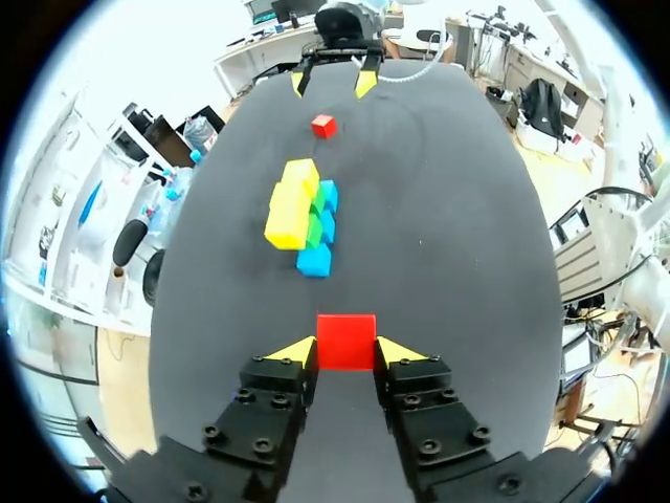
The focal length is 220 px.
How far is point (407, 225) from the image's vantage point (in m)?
0.272

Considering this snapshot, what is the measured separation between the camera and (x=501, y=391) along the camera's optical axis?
0.176 meters

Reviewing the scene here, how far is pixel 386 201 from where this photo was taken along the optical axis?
0.948 feet

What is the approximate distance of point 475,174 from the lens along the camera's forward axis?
283 millimetres

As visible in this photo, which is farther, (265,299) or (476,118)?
(476,118)

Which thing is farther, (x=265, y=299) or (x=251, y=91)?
(x=251, y=91)

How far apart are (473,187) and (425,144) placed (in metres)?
0.110

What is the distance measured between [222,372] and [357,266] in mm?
239

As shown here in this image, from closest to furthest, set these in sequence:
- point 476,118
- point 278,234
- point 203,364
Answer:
point 278,234
point 203,364
point 476,118

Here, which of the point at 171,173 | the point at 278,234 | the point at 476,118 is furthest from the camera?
the point at 171,173

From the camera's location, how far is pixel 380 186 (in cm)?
30.0

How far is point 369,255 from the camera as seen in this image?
10.51 inches

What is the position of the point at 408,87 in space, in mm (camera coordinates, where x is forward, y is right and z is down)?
(393, 150, -399)

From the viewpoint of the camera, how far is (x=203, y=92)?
1.622 m

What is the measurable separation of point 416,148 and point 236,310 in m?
0.368

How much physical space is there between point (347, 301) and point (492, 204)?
0.246 m

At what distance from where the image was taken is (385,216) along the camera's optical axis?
0.282 meters

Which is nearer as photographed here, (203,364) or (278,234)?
(278,234)

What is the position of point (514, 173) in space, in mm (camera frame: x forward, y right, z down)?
(273, 288, -141)

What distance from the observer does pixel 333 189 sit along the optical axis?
0.281 meters

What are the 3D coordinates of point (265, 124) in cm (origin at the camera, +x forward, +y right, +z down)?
(41.7, -18.3, -30.3)

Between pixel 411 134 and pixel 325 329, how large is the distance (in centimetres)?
35.5

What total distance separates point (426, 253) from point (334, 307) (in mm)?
128
